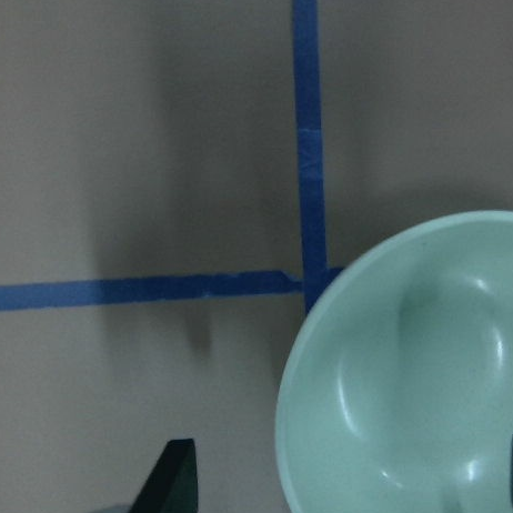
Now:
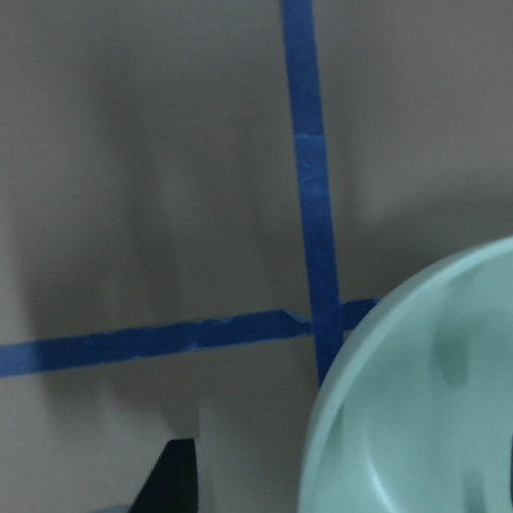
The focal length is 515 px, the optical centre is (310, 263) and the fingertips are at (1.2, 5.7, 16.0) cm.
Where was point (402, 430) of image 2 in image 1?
[371, 374]
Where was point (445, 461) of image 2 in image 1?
[405, 403]
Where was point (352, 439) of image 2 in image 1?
[328, 380]
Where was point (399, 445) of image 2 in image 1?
[368, 387]
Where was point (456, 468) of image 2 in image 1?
[414, 410]
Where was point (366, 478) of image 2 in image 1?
[340, 412]
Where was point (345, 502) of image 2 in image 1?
[321, 432]
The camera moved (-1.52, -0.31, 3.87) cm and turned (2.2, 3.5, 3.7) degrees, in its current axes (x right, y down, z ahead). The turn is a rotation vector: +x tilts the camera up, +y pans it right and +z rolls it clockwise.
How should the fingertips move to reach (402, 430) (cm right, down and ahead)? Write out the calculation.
Match in image 1: (371, 374)
Lens distortion: small
Corrected for the turn = (371, 374) rotated by (-2.2, -3.5, -3.7) degrees = (347, 391)
Parallax in x = 347 - 402 = -55 px
Pixels from centre = 347 - 310 = 37 px
Depth = (focal length * move right - pixels from centre * move ahead) / parallax = (515 * (-1.52) - 37 * 3.87) / (-55) = (-782.8 - 143.19) / (-55) = -925.99 / (-55) = 16.8 cm
Right of the camera = (x - centre x) * depth / focal length = (402 - 310) * 16.8 / 515 = 3.0 cm
Down from the camera = (y - centre y) * depth / focal length = (430 - 263) * 16.8 / 515 = 5.4 cm
Offset = (right, down, depth) - fingertips = (3.0, 5.4, 16.8) - (1.2, 5.7, 16.0) = (1.8, -0.3, 0.8) cm
Between the fingers? maybe
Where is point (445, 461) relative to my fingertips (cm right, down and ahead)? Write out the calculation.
Match in image 1: (405, 403)
Lens distortion: small
Corrected for the turn = (405, 403) rotated by (-2.2, -3.5, -3.7) degrees = (383, 418)
Parallax in x = 383 - 445 = -62 px
Pixels from centre = 383 - 310 = 73 px
Depth = (focal length * move right - pixels from centre * move ahead) / parallax = (515 * (-1.52) - 73 * 3.87) / (-62) = (-782.8 - 282.51) / (-62) = -1065.31 / (-62) = 17.2 cm
Right of the camera = (x - centre x) * depth / focal length = (445 - 310) * 17.2 / 515 = 4.5 cm
Down from the camera = (y - centre y) * depth / focal length = (461 - 263) * 17.2 / 515 = 6.6 cm
Offset = (right, down, depth) - fingertips = (4.5, 6.6, 17.2) - (1.2, 5.7, 16.0) = (3.3, 0.9, 1.2) cm
Between the fingers? maybe
